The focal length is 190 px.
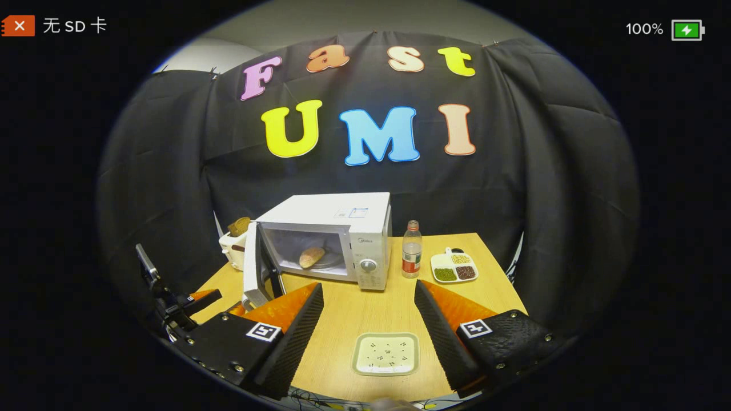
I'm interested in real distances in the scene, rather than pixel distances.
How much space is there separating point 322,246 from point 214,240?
765 mm

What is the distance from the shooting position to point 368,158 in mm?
801

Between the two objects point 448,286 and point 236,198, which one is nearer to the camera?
point 448,286

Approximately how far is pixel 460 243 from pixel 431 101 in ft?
2.439

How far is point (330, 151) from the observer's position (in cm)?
79.7

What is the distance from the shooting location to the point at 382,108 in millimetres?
717

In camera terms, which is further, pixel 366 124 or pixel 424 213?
pixel 424 213

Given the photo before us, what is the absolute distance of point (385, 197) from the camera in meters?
0.619

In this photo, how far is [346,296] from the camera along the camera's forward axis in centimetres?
47.7

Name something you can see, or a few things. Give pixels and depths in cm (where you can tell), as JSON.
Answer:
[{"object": "bread roll", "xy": [312, 257], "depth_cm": 55.0}, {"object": "microwave", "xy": [337, 240]}, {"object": "square dish", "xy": [386, 354]}]

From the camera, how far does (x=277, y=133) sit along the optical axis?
2.496 feet

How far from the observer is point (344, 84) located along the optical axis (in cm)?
67.6

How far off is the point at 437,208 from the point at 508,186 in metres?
0.416

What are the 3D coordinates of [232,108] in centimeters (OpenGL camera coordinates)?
(-78.7, 66.7, -68.6)

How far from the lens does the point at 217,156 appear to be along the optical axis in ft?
2.481

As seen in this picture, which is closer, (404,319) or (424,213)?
(404,319)

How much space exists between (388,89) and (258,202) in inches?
37.22

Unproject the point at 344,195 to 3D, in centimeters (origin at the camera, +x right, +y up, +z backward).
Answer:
(-8.2, 5.9, -67.4)
